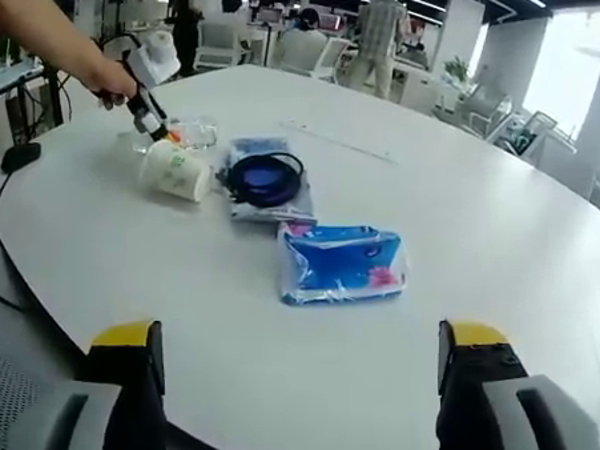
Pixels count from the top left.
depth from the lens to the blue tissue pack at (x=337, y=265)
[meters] 0.279 meters
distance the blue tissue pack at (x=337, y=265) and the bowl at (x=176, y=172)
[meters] 0.219 meters
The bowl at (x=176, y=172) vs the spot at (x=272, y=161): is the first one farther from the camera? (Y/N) N
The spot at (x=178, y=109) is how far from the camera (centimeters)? 59.1 centimeters
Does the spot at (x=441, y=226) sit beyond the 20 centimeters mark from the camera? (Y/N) Y
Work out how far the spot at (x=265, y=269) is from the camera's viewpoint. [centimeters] 29.1 centimeters
